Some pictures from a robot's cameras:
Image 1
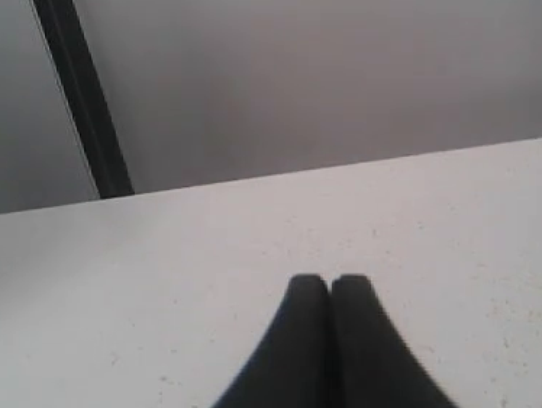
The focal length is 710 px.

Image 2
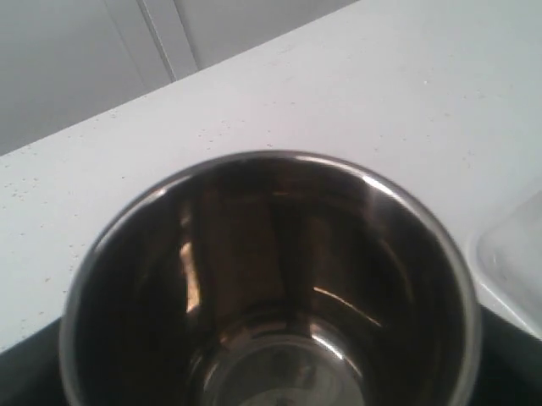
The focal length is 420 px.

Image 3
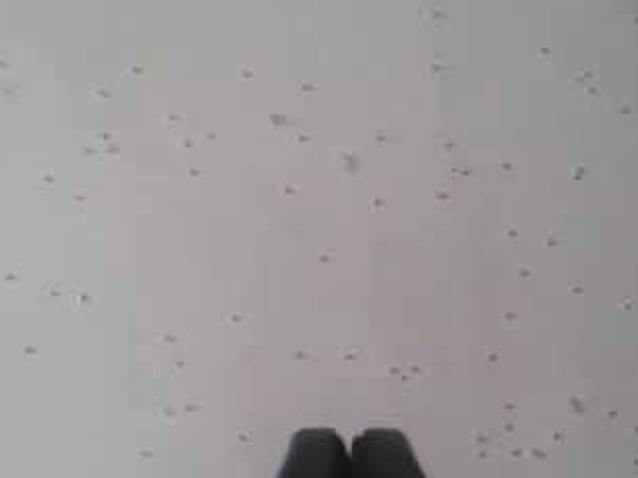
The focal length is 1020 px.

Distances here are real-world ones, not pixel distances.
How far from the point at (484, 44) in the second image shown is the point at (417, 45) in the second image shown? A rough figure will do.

0.06 metres.

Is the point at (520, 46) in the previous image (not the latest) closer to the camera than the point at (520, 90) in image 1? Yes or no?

Yes.

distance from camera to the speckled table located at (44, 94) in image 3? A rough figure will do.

0.28 metres.

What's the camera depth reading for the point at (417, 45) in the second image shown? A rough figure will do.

0.43 metres.

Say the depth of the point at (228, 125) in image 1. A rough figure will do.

1.15 metres.

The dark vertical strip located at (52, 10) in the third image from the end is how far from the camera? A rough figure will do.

1.03 metres.

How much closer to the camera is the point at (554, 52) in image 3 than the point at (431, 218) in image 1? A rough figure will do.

0.32 metres.

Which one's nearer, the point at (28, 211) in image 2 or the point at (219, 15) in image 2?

The point at (28, 211) in image 2.

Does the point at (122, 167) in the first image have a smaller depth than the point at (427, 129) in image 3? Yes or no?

No.

